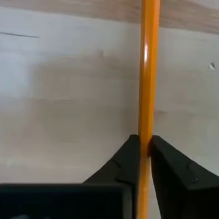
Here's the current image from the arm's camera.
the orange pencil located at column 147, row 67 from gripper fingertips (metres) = 0.043
